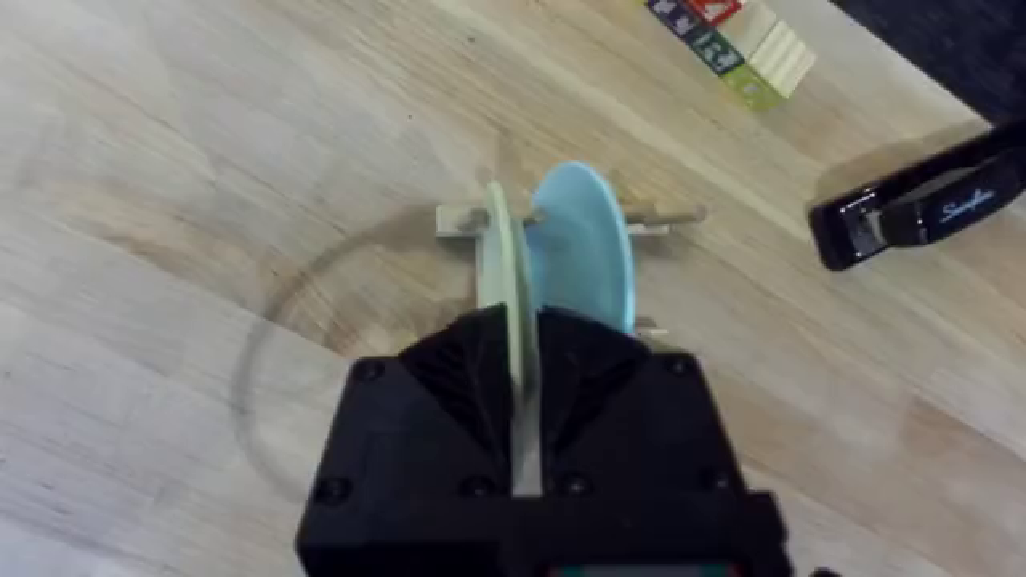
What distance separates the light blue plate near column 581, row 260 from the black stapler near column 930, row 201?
About 198 millimetres, straight-line.
